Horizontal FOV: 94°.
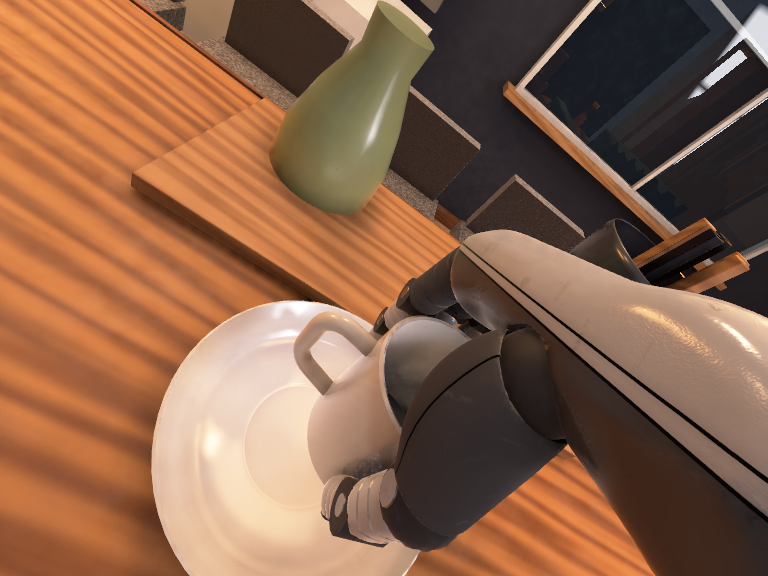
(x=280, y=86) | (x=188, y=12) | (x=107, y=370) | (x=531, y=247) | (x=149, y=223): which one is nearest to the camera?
(x=531, y=247)

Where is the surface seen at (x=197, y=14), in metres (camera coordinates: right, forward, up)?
(-0.717, 1.378, 1.051)

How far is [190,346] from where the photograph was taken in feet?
1.057

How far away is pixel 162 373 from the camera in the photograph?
29.9 cm

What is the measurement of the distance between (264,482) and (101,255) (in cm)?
24.6

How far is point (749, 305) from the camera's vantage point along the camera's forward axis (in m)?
2.575

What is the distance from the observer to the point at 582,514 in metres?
0.479

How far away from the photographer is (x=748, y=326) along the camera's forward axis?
67 mm

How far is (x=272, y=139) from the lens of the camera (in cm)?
51.2

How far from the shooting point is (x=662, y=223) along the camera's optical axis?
2269 mm

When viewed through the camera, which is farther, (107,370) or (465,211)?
(465,211)

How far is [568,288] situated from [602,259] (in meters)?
0.409

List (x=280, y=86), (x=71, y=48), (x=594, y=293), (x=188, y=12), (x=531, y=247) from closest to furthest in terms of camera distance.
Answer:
(x=594, y=293), (x=531, y=247), (x=71, y=48), (x=280, y=86), (x=188, y=12)

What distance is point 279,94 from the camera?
108.0 centimetres

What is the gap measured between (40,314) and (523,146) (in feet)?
8.035

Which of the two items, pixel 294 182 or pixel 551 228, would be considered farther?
pixel 551 228

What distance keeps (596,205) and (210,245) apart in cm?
259.6

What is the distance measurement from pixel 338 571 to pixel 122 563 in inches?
5.67

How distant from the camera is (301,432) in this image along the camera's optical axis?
0.328m

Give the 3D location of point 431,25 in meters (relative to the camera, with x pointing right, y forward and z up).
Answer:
(0.259, 1.956, 1.433)

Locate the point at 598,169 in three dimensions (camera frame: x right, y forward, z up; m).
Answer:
(1.248, 2.085, 0.689)

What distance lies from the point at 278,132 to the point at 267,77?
2.606 feet

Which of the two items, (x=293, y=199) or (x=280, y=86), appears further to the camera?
(x=280, y=86)
